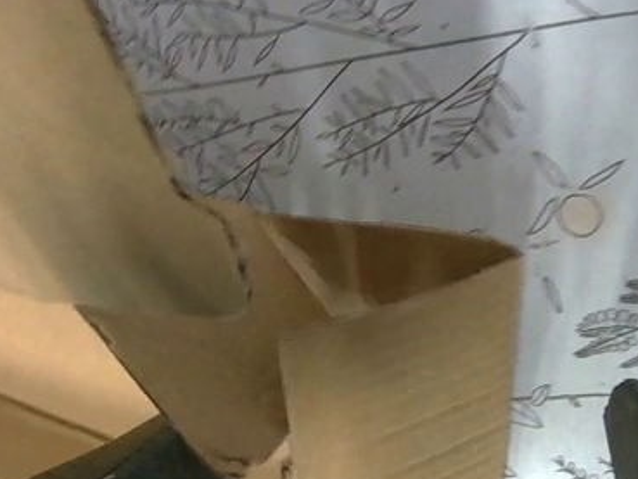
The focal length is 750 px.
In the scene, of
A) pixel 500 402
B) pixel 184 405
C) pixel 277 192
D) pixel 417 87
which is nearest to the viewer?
pixel 184 405

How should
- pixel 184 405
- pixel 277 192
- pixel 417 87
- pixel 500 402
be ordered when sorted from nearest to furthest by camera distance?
pixel 184 405, pixel 500 402, pixel 417 87, pixel 277 192

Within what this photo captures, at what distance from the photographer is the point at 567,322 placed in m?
0.158

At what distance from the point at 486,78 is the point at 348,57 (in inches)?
1.27

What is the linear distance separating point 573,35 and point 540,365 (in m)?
0.071

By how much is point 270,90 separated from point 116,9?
0.153ft

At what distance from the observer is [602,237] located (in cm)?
15.0

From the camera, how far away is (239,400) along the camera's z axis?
11.5cm

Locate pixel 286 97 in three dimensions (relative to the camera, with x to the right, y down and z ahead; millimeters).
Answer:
(-7, -33, 180)

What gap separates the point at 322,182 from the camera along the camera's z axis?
7.09 inches

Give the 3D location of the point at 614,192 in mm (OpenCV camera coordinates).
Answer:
(60, -10, 147)

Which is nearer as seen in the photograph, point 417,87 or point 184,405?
point 184,405

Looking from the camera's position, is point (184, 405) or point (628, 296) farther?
point (628, 296)

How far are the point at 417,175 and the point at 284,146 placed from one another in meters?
0.034

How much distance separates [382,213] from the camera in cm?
17.4

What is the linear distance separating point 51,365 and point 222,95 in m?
0.097

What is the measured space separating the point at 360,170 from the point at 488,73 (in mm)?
37

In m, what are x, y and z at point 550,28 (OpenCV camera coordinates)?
(0.046, -0.042, 0.147)

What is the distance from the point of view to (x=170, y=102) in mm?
196

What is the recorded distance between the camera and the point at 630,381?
0.450 feet

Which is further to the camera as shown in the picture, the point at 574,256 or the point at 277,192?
the point at 277,192

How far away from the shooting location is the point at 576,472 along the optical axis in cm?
16.4

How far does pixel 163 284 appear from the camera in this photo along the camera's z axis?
0.091 metres
